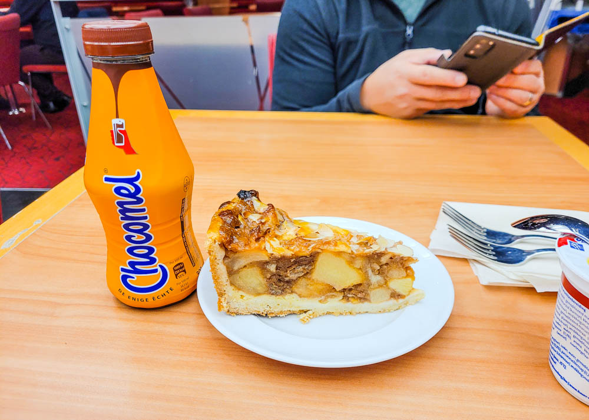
> Estimate the orange plastic bottle's real width, not how big it looks in the image. I need it in cm. Just the number.
6.3
> Need to know how long the brown bottle cap is before moving on. I need it in cm. Just the number.
3.8
> How long is the orange plastic bottle from one end to the other in cm? Just the number.
16.8
